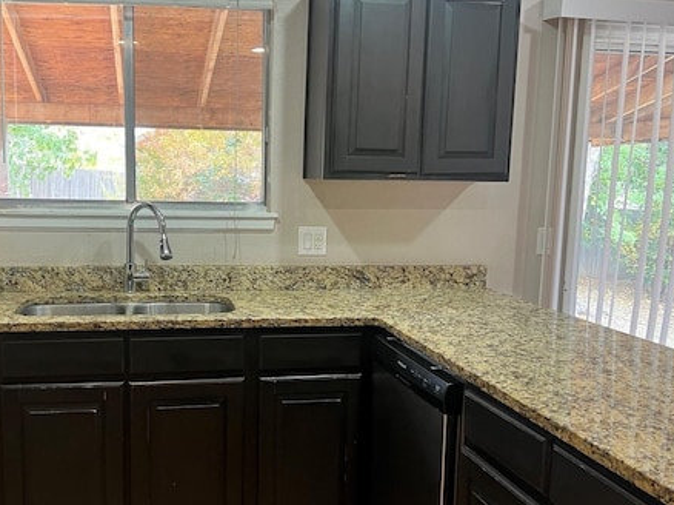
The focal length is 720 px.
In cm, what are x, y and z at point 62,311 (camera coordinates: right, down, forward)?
(-104, 22, 263)

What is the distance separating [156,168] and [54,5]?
0.73m

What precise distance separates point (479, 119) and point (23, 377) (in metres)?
1.89

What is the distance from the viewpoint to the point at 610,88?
311cm

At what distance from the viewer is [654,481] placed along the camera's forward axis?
116 cm

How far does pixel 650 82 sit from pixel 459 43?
0.92 metres

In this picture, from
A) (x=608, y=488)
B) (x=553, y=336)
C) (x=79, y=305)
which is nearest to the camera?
(x=608, y=488)

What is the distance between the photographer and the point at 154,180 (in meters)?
2.91

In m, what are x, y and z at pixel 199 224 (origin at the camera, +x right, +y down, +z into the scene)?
(-0.56, -0.12, 2.89)

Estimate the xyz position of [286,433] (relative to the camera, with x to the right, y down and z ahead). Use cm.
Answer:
(-17, 63, 247)

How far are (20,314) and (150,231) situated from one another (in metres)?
0.67

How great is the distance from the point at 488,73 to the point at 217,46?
1073 mm

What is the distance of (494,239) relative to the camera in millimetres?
3215

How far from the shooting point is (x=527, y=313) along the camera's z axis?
8.41ft

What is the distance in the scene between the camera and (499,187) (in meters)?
3.19

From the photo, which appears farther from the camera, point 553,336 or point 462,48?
point 462,48

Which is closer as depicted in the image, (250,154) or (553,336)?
(553,336)

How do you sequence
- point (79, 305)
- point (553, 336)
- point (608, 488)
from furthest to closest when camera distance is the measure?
point (79, 305) > point (553, 336) > point (608, 488)

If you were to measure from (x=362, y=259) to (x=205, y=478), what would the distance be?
1153 millimetres

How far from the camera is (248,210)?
2.97 m

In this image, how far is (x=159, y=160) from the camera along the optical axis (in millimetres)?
2908

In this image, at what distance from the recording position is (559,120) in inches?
124
